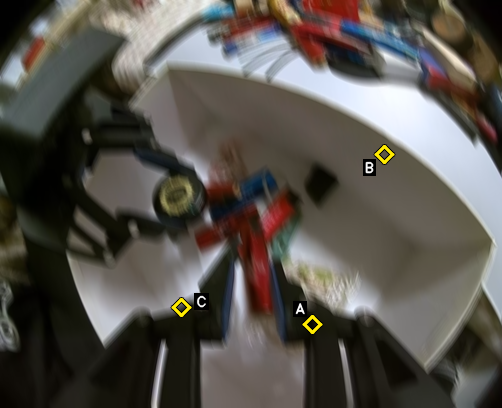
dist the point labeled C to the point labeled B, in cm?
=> Around 12 centimetres, point to point.
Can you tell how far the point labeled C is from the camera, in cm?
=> It's about 7 centimetres away.
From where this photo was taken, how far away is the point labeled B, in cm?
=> Approximately 8 centimetres.
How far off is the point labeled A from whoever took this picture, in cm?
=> It's roughly 6 centimetres from the lens.
